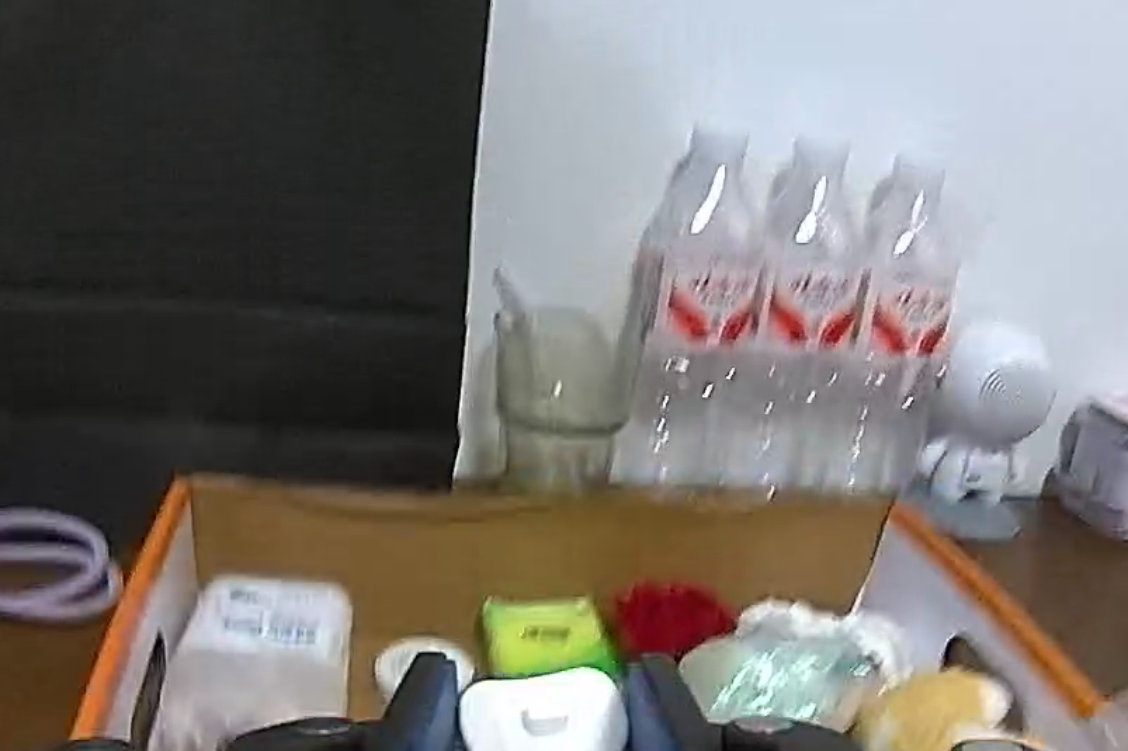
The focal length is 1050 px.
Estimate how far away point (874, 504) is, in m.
0.481
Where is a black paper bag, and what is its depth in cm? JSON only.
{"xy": [229, 185], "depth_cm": 47.3}
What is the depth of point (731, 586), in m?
0.480
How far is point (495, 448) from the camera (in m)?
0.634
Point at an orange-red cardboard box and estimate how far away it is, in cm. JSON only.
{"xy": [138, 621], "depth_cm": 33.0}
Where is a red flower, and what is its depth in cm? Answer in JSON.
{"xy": [672, 614], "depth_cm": 44.1}
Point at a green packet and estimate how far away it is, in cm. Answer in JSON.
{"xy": [541, 635], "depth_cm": 43.6}
